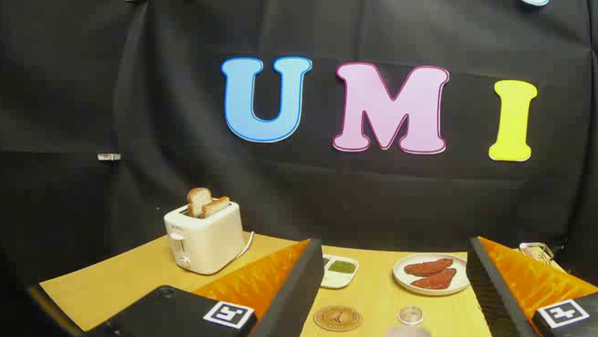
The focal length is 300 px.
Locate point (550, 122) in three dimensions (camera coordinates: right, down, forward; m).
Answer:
(0.816, -0.150, 0.711)

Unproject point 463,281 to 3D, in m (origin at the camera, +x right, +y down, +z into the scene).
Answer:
(0.350, 0.323, 0.578)

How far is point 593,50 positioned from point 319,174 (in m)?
1.166

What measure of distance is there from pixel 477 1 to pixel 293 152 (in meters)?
0.867

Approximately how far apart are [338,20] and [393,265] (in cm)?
86.6

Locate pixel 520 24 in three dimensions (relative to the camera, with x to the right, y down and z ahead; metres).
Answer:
(0.724, -0.556, 0.685)

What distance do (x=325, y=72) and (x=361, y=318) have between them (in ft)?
2.576

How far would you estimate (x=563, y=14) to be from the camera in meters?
0.616

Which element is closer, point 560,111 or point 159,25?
point 560,111

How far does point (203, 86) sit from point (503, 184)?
1.108 m

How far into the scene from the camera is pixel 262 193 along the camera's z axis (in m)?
1.013

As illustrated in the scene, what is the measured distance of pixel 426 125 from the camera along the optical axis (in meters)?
0.829

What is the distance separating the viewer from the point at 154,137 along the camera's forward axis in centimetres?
112.2

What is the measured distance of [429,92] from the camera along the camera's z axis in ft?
2.659

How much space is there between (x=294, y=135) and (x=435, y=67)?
20.16 inches

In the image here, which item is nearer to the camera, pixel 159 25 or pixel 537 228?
pixel 537 228

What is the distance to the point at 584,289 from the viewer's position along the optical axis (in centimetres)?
6.2

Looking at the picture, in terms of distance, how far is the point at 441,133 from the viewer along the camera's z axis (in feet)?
2.699

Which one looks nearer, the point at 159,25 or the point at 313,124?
the point at 313,124

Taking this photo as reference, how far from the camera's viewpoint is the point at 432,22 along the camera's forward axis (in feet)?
2.542

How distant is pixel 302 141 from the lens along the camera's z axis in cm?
94.6
